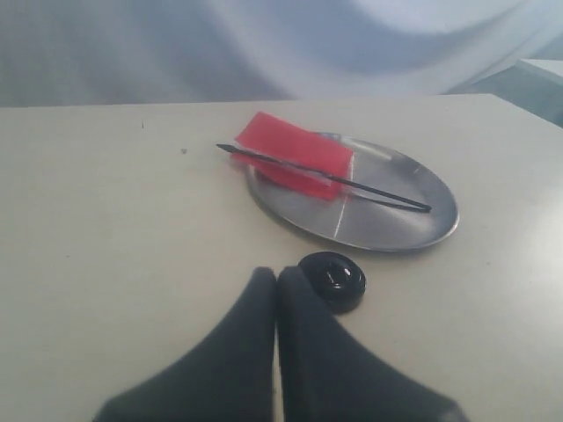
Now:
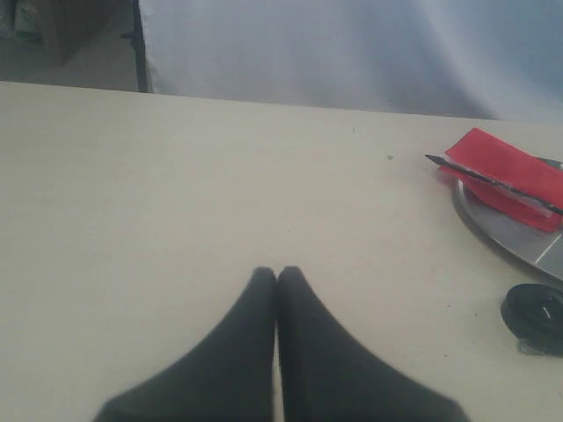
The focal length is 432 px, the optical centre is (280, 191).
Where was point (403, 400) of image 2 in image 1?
on the gripper
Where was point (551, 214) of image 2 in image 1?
[331, 182]
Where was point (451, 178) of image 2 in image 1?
[243, 164]
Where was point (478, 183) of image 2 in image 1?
[268, 164]
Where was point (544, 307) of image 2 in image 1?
[328, 273]
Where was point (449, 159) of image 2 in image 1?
[240, 145]
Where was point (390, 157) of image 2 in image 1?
[184, 151]
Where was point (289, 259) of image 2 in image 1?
[70, 292]
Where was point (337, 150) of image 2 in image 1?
[125, 152]
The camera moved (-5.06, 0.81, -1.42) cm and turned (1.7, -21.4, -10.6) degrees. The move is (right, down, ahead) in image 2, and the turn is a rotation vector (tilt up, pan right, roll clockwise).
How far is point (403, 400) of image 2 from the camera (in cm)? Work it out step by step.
Same point in image 1: it moves with the camera, so can't triangulate
Depth ≈ 5.5 cm
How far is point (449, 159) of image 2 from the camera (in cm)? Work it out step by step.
Same point in image 1: (240, 145)
Lens distortion: small
Without the rotation = (240, 145) rotated by (-1.7, 21.4, 10.6) degrees = (412, 165)
Shift in x = 412 − 449 = -37 px
Pixels from centre = 412 − 280 = 132 px
Depth = (focal length × move right − pixels from centre × move ahead) ÷ shift = (432 × (-5.06) − 132 × (-1.42)) ÷ (-37) = (-2185.92 − (-187.44)) ÷ (-37) = -1998.48 ÷ (-37) = 54.0 cm
